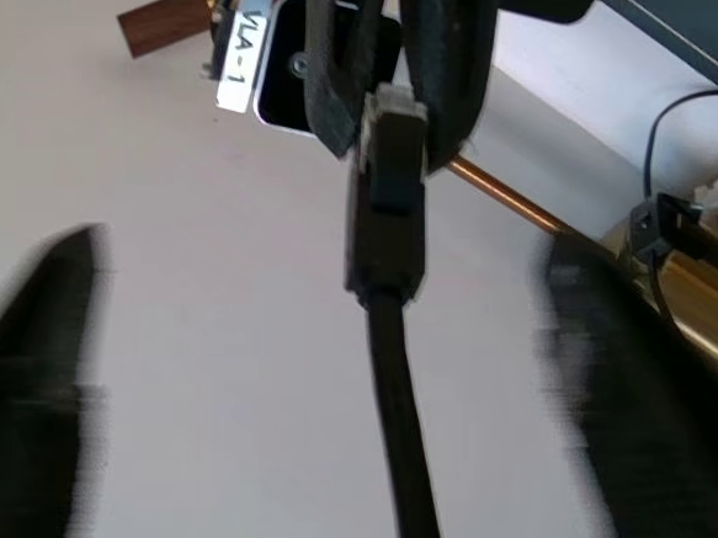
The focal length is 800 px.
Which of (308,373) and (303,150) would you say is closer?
(308,373)

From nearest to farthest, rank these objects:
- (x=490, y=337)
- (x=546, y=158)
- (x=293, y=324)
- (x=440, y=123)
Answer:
1. (x=440, y=123)
2. (x=293, y=324)
3. (x=490, y=337)
4. (x=546, y=158)

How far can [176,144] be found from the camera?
1.845 ft

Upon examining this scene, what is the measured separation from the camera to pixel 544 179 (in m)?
0.76

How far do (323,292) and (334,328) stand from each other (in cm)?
2.8

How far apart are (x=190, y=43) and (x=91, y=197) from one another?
0.18 meters

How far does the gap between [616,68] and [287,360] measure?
0.45m

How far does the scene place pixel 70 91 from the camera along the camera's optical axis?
53.8 centimetres

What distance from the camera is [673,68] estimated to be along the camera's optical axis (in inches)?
29.26

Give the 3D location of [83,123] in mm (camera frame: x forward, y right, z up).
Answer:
(529, -190, 100)

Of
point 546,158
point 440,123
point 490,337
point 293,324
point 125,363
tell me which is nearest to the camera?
point 440,123

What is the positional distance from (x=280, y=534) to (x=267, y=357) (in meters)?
0.11

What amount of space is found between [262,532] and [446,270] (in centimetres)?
26.3

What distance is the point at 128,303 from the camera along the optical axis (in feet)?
1.56

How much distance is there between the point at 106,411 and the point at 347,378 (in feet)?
0.53

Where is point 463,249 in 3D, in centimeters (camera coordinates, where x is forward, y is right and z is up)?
(64.4, 7.9, 1.5)

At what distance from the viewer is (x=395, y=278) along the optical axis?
0.11 meters

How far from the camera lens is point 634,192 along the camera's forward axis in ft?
2.69

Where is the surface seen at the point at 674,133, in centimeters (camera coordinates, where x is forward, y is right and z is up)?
(78.9, 28.9, 12.6)

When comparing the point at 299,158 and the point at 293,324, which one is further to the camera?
the point at 299,158

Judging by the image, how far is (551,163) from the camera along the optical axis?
2.548 ft

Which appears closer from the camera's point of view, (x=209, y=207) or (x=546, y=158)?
(x=209, y=207)

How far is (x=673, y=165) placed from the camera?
81.8 centimetres
